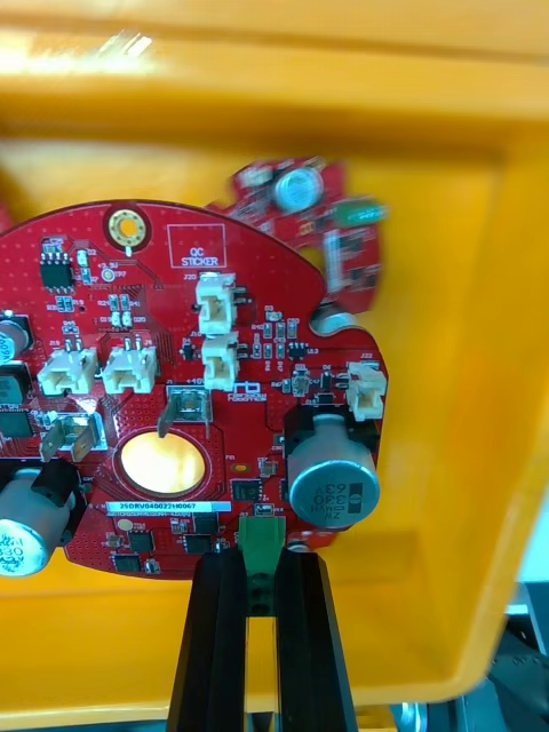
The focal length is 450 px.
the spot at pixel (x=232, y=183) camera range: 186 mm.
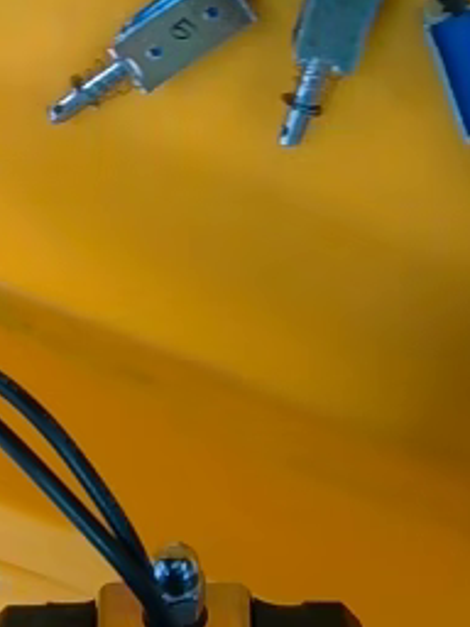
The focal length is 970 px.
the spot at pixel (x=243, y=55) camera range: 213 mm.
